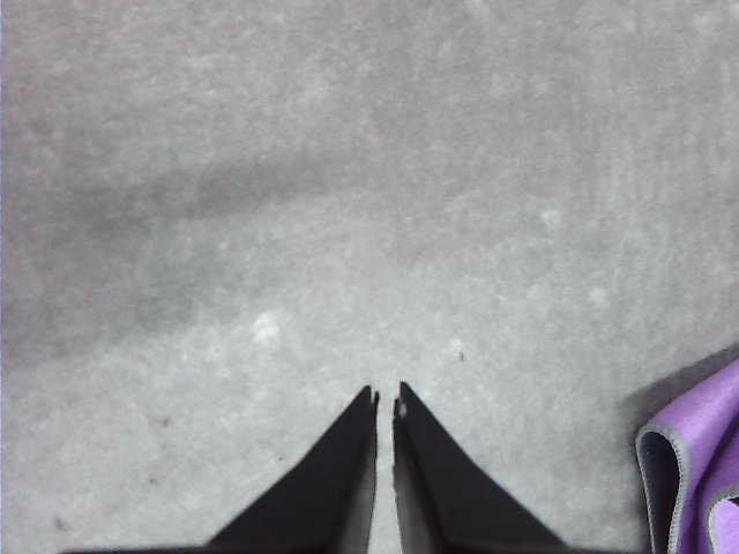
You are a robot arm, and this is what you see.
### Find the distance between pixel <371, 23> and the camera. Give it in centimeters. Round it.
19

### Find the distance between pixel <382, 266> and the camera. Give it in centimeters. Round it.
20

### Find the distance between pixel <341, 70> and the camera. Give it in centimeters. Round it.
19

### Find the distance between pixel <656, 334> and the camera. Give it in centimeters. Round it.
26

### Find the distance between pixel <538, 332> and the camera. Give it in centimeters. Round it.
23

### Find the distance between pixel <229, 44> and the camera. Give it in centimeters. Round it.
17

